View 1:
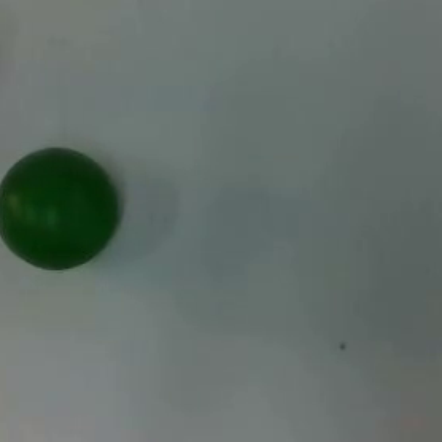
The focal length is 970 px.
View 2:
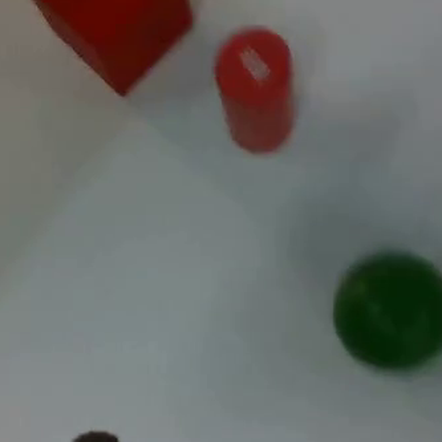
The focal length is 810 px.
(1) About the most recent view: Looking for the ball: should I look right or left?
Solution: right
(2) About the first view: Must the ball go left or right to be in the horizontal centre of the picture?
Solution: right
